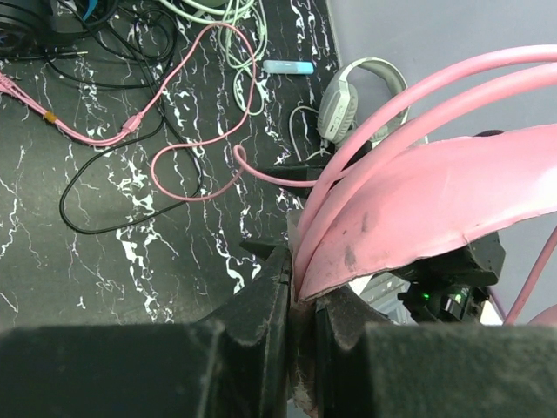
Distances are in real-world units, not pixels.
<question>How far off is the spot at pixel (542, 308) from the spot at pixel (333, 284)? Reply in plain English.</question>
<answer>distance from the spot at pixel (333, 284) to the spot at pixel (542, 308) is roughly 73.9 cm</answer>
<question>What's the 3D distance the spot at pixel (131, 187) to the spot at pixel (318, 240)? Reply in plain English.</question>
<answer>The distance of the spot at pixel (131, 187) from the spot at pixel (318, 240) is about 47.2 cm.</answer>
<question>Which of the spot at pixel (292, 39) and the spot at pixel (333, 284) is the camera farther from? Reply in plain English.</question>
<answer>Depth comparison of the spot at pixel (292, 39) and the spot at pixel (333, 284): the farther is the spot at pixel (292, 39).</answer>
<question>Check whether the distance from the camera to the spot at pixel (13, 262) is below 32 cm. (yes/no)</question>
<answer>No</answer>
